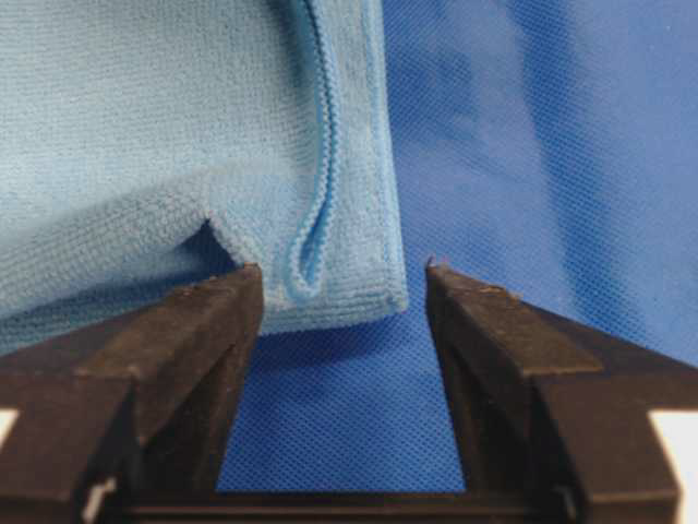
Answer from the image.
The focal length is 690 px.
<question>From where this photo was taken, how far away is the towel @ column 163, row 141 (inches)? Answer in JSON.</question>
<answer>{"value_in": 7.3}</answer>
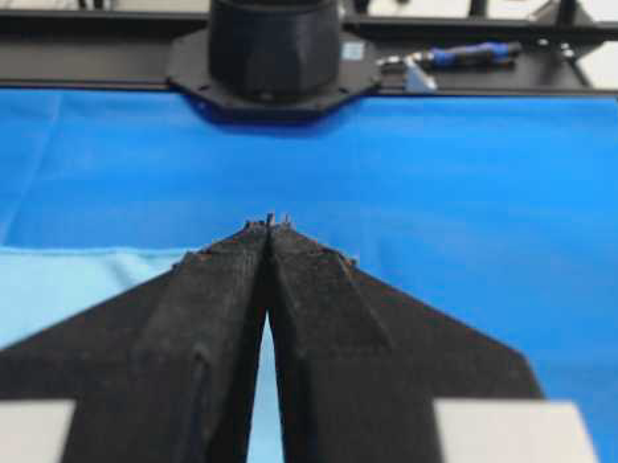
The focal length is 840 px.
<question>From where this photo was taken, how far away is the spot at column 405, row 285 (inches)? Answer in JSON.</question>
<answer>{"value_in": 22.6}</answer>
